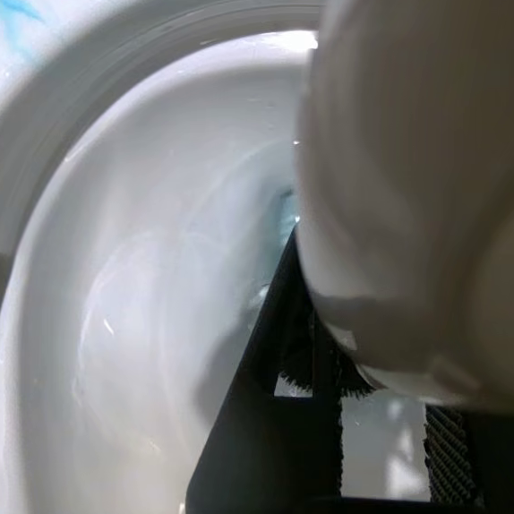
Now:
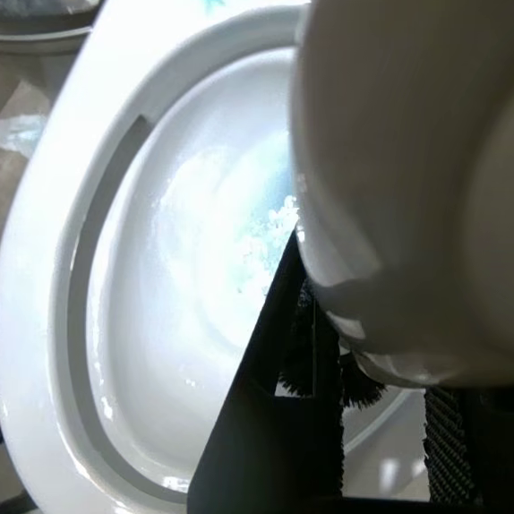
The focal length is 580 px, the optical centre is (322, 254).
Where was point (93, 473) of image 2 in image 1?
out of view
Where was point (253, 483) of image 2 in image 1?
on the gripper
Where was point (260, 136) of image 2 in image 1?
[199, 198]
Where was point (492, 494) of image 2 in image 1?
on the gripper
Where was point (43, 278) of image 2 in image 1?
out of view
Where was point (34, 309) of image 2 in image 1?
out of view
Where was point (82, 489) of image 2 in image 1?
out of view
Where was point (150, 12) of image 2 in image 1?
out of view
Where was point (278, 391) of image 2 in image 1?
on the gripper
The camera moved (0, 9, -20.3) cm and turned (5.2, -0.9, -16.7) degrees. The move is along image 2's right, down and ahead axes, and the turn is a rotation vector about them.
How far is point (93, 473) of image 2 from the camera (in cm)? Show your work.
Same point in image 1: out of view, so can't triangulate
Depth by eye ≈ 38.7 cm
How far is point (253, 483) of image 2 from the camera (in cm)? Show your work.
Same point in image 1: it moves with the camera, so can't triangulate
Depth by eye ≈ 7.1 cm
